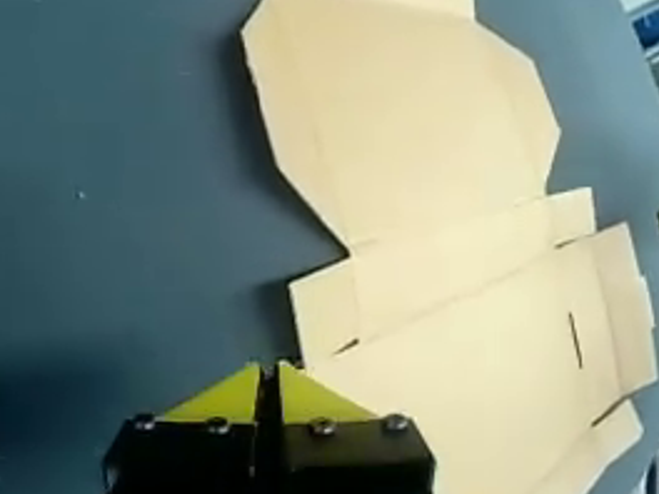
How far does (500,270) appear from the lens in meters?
0.309

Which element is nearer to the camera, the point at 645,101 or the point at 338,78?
the point at 338,78

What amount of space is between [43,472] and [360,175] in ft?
0.618

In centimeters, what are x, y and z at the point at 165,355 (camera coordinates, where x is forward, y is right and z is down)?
(18.1, -5.8, 4.0)

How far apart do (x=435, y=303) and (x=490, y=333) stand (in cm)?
5.0

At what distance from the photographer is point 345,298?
23.1cm

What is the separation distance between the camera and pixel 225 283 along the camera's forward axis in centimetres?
20.1

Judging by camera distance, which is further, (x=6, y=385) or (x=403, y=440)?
(x=6, y=385)

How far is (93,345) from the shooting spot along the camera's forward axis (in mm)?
166

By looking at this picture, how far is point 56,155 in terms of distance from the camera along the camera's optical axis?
168 mm

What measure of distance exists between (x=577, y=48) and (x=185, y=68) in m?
0.442

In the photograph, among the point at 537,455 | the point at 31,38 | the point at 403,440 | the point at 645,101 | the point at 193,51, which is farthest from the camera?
the point at 645,101

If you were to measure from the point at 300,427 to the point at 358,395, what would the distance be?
147 mm

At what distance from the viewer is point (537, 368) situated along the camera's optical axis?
319 millimetres

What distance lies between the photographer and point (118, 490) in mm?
69

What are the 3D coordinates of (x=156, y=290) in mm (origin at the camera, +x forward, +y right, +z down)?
(183, -62, 17)

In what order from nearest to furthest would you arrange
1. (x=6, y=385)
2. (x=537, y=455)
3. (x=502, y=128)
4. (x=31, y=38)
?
(x=6, y=385), (x=31, y=38), (x=537, y=455), (x=502, y=128)

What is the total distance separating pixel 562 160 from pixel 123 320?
353 mm

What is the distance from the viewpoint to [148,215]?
0.187 m

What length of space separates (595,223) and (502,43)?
0.170 meters

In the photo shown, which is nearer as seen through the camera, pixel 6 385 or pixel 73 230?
pixel 6 385

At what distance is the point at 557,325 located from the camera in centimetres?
34.1

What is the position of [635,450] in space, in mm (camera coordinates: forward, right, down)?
(408, 289, 197)
